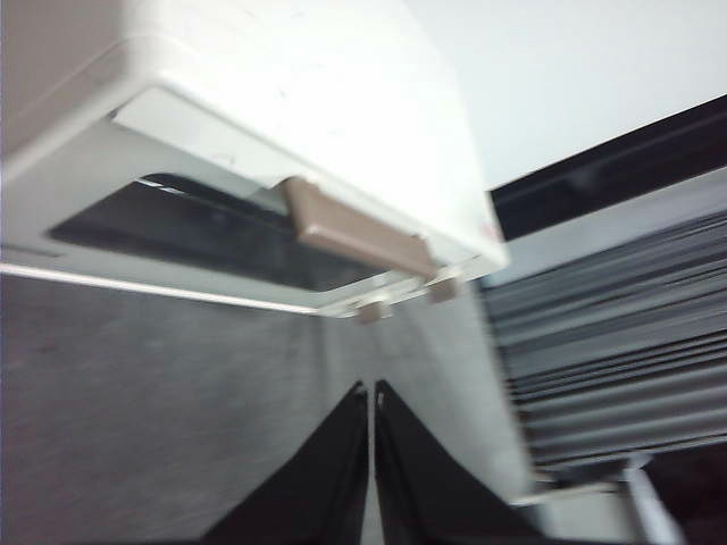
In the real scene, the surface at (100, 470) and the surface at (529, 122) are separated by 1.26 metres, point to point.
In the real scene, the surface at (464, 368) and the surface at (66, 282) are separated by 0.65 metres, point to point.
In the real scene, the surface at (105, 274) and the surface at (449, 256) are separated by 0.23 metres, point to point.
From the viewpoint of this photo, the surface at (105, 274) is 0.30 metres away.
